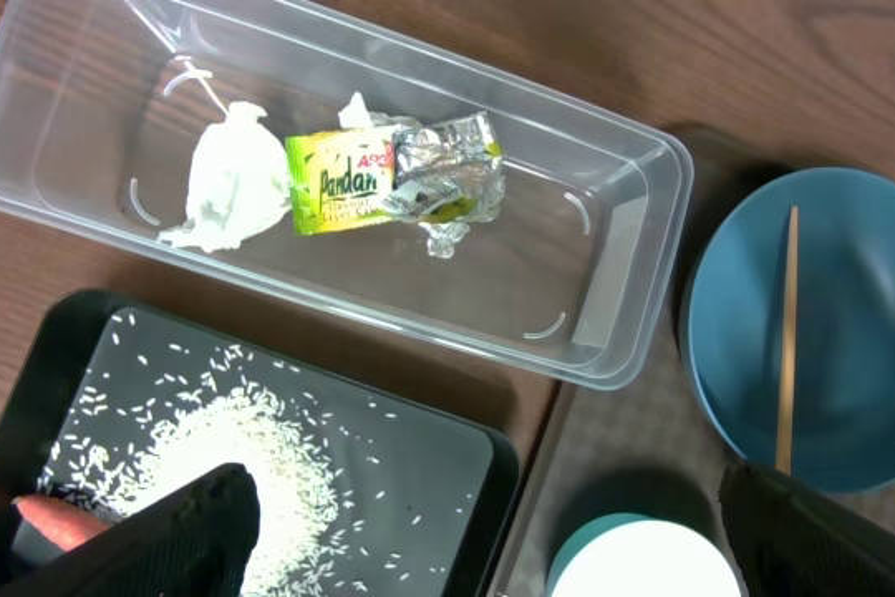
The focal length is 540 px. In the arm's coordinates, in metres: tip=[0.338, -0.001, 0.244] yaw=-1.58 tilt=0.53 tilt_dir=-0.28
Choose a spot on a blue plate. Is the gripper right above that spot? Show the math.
Blue plate: pixel (889, 340)
Going straight down, the gripper lands at: (422, 372)
Error right in the picture ≈ 0.326 m
Error up in the picture ≈ 0.023 m
Picture right, in the arm's axes = (cos(yaw), sin(yaw)) = (cos(-1.58), sin(-1.58)) = (-0.009, -1.000)
Picture up, in the arm's axes = (-sin(yaw), cos(yaw)) = (1.000, -0.009)
Move = error right × picture right + error up × picture up = 0.326 × (-0.009, -1.000) + 0.023 × (1.000, -0.009) = (0.020, -0.326) m
Target = tip + move = (0.338, -0.001) + (0.020, -0.326) = (0.358, -0.327) m
Distance to move = √(0.020² + (-0.326)²) = 0.327 m
Lined up (within 0.02 m)? 0.327 ≥ 0.02, so no
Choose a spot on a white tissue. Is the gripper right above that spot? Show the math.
White tissue: pixel (241, 174)
Going straight down, the gripper lands at: (422, 372)
Error right in the picture ≈ -0.103 m
Error up in the picture ≈ 0.111 m
Picture right, in the arm's axes = (cos(yaw), sin(yaw)) = (cos(-1.58), sin(-1.58)) = (-0.009, -1.000)
Picture up, in the arm's axes = (-sin(yaw), cos(yaw)) = (1.000, -0.009)
Move = error right × picture right + error up × picture up = -0.103 × (-0.009, -1.000) + 0.111 × (1.000, -0.009) = (0.112, 0.102) m
Target = tip + move = (0.338, -0.001) + (0.112, 0.102) = (0.450, 0.101) m
Distance to move = √(0.112² + 0.102²) = 0.151 m
Lined up (within 0.02 m)? 0.151 ≥ 0.02, so no
